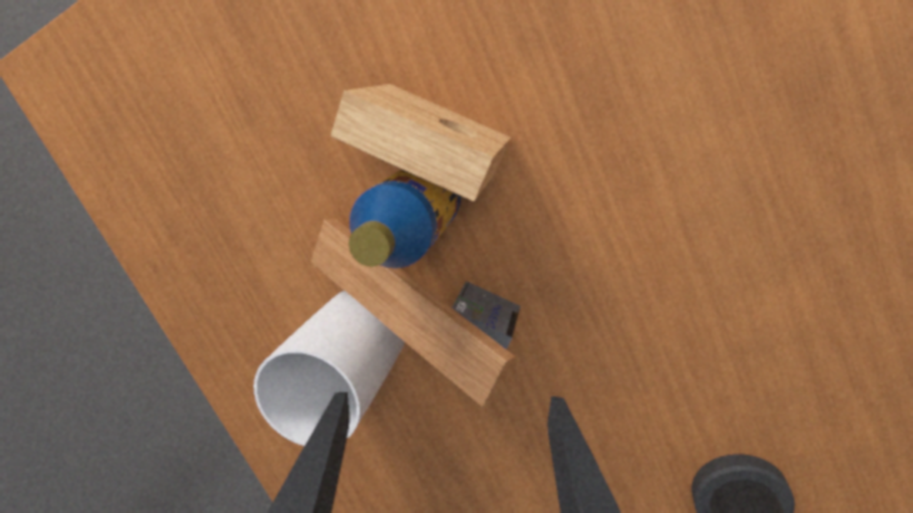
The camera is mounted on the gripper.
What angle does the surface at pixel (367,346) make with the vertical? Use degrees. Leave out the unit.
1
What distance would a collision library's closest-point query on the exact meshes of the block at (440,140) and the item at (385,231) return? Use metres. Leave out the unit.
0.013
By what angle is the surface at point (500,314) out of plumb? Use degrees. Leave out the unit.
0
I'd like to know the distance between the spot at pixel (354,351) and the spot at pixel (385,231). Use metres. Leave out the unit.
0.137
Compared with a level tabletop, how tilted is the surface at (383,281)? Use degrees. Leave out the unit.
25
